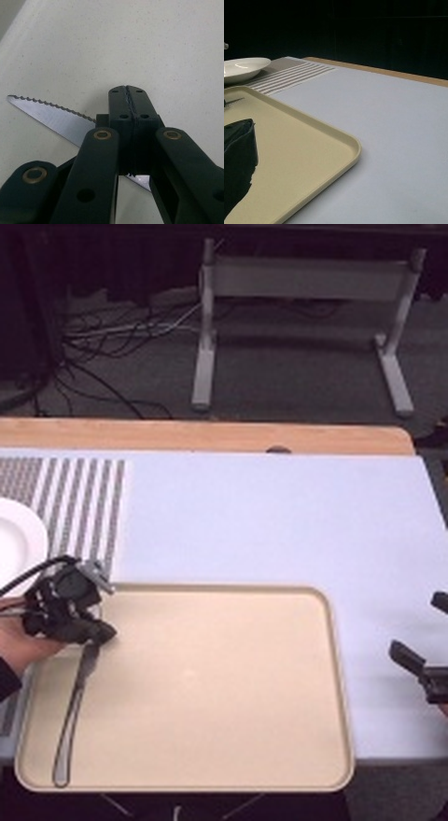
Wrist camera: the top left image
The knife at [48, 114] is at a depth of one hundred six millimetres.
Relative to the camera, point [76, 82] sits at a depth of one hundred nine millimetres.
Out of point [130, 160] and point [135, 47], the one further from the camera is point [135, 47].
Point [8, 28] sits one hundred five millimetres from the camera.
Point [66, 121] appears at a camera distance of one hundred seven millimetres.
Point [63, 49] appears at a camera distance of one hundred nine millimetres.
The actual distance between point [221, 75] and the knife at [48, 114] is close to one hundred one millimetres.
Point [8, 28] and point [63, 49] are thirty millimetres apart.
